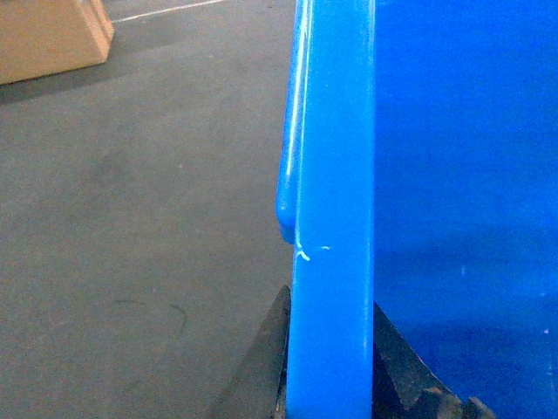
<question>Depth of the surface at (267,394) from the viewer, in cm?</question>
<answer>approx. 6.6 cm</answer>
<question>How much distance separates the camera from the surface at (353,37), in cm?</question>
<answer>approx. 7.9 cm</answer>
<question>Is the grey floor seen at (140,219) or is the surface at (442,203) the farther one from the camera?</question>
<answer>the grey floor seen at (140,219)</answer>
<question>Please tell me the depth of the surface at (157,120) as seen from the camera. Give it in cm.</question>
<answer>approx. 69.1 cm</answer>
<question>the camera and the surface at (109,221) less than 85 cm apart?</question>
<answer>yes</answer>
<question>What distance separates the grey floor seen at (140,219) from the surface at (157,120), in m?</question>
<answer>approx. 0.264 m</answer>
